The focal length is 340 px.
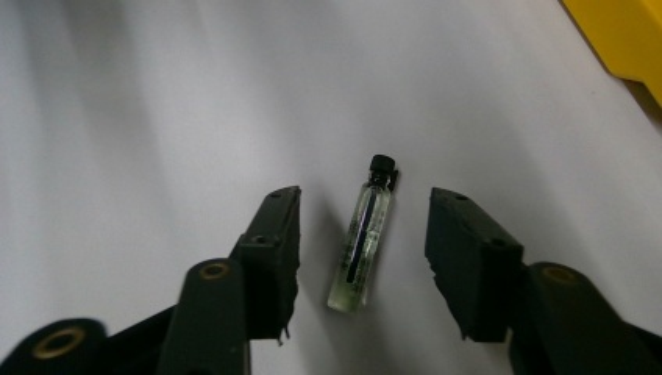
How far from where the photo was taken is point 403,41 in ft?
0.45

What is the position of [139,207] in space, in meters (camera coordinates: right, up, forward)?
(-0.069, -0.007, 0.123)

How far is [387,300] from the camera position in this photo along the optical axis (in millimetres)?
111

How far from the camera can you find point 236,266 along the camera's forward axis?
0.217 feet

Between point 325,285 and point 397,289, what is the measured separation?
0.078 ft

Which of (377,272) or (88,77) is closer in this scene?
(377,272)

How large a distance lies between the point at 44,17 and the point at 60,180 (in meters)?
0.08

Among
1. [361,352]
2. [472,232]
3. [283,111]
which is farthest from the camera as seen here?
[283,111]

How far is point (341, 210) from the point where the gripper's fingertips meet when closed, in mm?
9

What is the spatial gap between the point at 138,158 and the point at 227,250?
0.05 meters

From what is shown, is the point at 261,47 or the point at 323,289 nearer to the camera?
the point at 323,289

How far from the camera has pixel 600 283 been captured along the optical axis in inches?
4.30

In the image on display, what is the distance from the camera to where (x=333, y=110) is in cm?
12.9

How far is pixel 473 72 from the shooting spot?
0.13 m

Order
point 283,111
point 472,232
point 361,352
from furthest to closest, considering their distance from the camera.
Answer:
point 283,111, point 361,352, point 472,232

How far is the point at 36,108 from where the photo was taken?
13.5 centimetres

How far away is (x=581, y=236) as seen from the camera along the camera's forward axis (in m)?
0.11

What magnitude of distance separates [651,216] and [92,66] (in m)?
0.22

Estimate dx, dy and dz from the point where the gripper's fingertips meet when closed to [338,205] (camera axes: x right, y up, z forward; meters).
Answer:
(-0.006, 0.000, 0.007)

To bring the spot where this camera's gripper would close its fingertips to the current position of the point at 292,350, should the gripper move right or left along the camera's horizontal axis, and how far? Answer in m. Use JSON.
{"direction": "left", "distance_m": 0.021}

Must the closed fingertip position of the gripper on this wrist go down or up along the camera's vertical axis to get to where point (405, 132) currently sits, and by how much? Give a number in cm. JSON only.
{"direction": "up", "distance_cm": 2.7}

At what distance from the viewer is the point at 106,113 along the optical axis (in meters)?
0.13

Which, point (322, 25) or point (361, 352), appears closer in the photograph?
point (361, 352)

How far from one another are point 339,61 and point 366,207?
0.06 m

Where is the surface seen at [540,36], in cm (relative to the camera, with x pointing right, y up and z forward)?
(8.4, 6.0, 13.4)

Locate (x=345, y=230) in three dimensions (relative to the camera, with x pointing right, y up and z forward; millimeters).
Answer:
(5, -15, 117)

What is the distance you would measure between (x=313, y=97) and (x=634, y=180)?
0.12 meters
